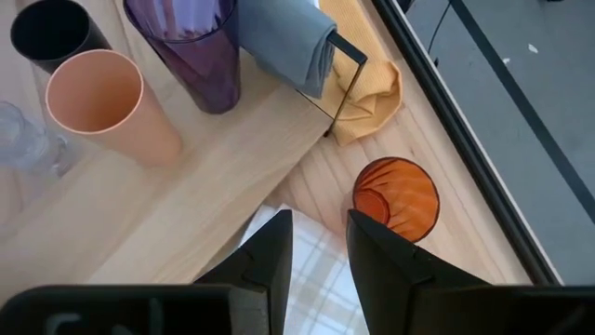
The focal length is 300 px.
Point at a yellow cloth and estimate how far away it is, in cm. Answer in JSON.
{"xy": [373, 103], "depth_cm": 43.8}
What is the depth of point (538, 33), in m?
1.543
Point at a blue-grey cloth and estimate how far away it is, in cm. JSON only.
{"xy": [285, 28], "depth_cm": 27.5}
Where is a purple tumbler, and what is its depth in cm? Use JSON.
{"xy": [187, 27], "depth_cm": 30.1}
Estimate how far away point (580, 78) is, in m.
1.496
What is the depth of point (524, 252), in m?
0.398
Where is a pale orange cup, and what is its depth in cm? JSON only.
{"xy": [104, 106], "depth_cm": 29.5}
